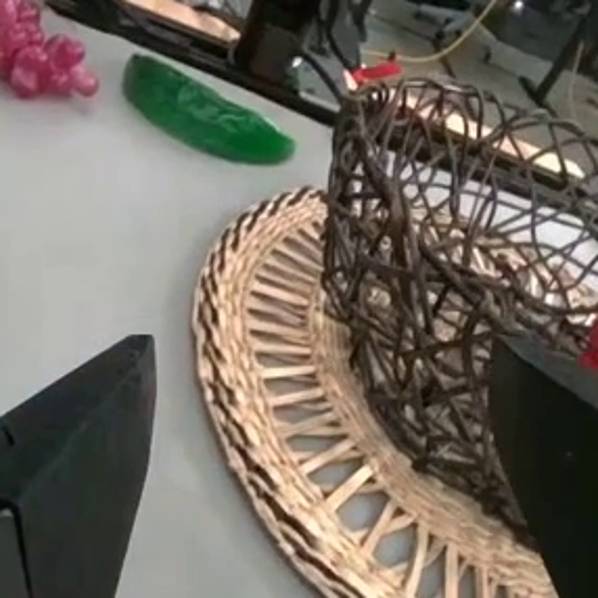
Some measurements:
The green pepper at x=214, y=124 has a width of 4 centimetres.
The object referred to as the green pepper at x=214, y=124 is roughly 13 centimetres long.
